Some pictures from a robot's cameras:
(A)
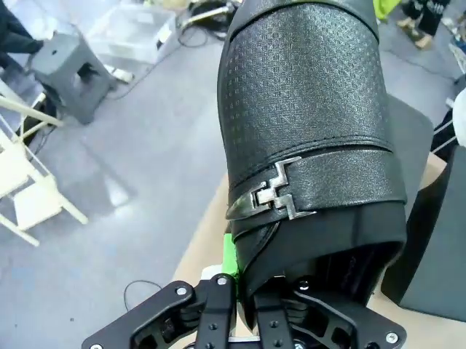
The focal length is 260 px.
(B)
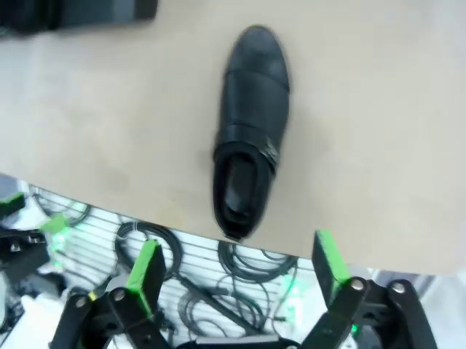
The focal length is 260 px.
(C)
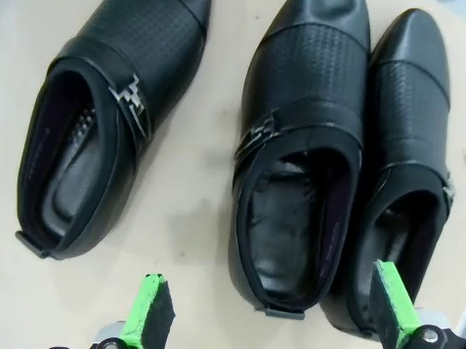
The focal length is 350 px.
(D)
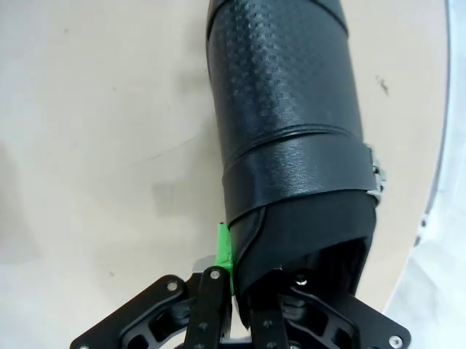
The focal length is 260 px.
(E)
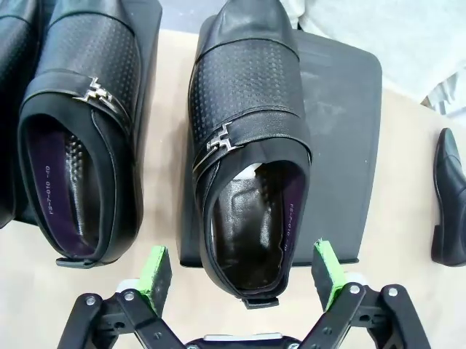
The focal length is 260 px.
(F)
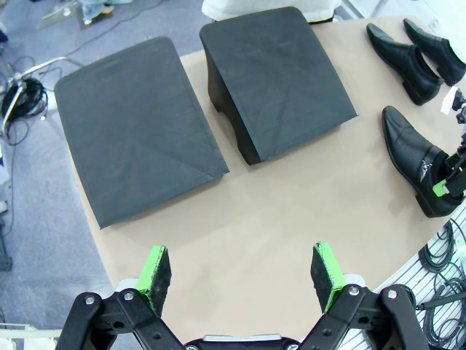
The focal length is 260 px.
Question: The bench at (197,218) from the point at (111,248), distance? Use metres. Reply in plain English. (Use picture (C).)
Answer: The estimated distance from the point at (111,248) to the bench at (197,218) is 0.08 metres.

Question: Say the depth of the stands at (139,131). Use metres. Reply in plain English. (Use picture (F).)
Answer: The depth of the stands at (139,131) is 0.37 metres.

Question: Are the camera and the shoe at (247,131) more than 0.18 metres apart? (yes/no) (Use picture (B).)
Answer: yes

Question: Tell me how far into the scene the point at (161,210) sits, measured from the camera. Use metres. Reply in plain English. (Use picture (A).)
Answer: The point at (161,210) appears at a camera distance of 1.23 metres.

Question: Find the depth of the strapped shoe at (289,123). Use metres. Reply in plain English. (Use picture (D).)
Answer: The strapped shoe at (289,123) lies at roughly 0.10 metres from the camera.

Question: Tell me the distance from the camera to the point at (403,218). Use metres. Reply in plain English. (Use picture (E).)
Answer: The point at (403,218) is at a depth of 0.38 metres.

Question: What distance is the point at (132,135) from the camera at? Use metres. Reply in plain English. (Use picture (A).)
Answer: The camera depth at the point at (132,135) is 1.35 metres.

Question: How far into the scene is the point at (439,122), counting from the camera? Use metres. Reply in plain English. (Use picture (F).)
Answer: The camera sees the point at (439,122) at a depth of 0.55 metres.

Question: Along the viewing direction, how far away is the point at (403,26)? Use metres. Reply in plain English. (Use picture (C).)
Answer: By my estimate, the point at (403,26) is 0.25 metres from the camera.

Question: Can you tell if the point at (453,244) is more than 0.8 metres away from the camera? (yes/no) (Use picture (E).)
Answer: no

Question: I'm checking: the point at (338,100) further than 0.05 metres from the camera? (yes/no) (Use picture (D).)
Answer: yes

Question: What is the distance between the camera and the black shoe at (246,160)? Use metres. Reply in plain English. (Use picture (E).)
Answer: From the lens, the black shoe at (246,160) is about 0.15 metres away.

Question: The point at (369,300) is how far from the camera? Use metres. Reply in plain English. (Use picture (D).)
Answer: The point at (369,300) appears at a camera distance of 0.25 metres.

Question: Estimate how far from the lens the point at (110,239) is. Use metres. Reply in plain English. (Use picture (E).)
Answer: The distance from the camera to the point at (110,239) is 0.16 metres.

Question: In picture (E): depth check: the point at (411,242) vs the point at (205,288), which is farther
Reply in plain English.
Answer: Looking at the point at (411,242) and the point at (205,288), the one further back is the point at (411,242).

